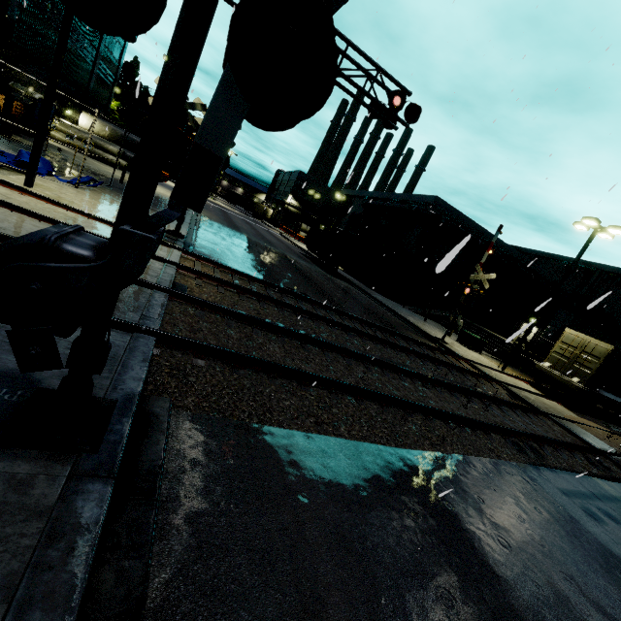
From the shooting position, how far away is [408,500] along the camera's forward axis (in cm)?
440

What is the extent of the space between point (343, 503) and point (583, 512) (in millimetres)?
6395

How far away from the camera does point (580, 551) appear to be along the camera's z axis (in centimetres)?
518

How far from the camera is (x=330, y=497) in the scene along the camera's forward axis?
12.5ft

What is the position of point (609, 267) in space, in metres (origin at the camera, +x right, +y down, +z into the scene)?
(39.47, -5.69, 40.94)

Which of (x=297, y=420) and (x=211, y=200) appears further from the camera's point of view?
(x=211, y=200)

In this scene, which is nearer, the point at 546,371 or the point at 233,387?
the point at 233,387

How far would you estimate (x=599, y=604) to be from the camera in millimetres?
4203

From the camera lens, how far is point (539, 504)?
6.08 metres

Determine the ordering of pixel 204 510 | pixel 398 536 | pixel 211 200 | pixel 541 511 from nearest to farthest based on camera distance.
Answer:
pixel 204 510
pixel 398 536
pixel 541 511
pixel 211 200

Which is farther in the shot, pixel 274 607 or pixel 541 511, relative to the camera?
pixel 541 511

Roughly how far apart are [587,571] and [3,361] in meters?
8.27

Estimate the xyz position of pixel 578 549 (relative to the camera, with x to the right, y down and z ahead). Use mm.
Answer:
(4499, 4011, 5207)

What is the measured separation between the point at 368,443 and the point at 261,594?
310 cm

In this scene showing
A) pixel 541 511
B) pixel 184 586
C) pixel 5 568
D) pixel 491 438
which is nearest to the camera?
pixel 5 568

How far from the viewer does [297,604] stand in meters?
2.56

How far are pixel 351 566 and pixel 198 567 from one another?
4.99 ft

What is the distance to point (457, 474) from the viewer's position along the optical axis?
18.6 feet

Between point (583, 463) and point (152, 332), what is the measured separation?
12.8 m

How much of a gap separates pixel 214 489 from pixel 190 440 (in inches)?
27.4

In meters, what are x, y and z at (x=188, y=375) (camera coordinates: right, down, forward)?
(-1.78, 0.94, 4.53)

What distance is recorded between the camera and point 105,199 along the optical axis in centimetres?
1305

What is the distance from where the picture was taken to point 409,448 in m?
5.77
